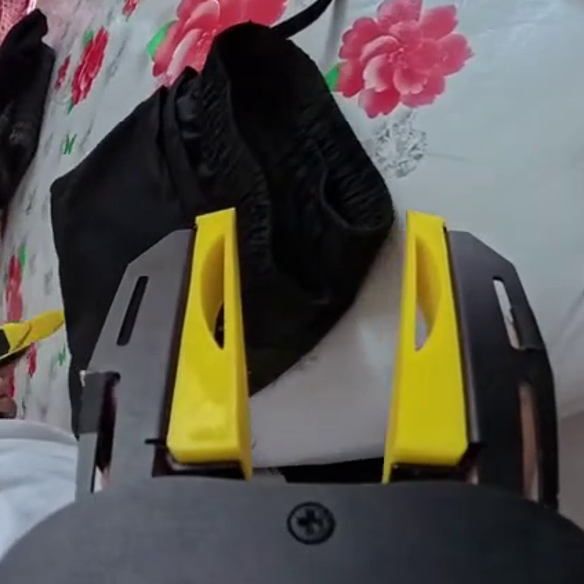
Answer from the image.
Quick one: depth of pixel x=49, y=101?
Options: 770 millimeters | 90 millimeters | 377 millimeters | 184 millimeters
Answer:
770 millimeters
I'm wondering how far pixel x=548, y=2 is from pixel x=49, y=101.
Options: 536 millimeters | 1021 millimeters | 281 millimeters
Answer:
1021 millimeters
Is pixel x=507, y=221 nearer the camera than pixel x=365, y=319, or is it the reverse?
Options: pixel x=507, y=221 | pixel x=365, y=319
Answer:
pixel x=507, y=221
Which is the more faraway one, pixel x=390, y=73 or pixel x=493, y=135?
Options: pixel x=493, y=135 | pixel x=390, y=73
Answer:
pixel x=390, y=73
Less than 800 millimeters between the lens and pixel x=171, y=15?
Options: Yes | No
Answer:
Yes
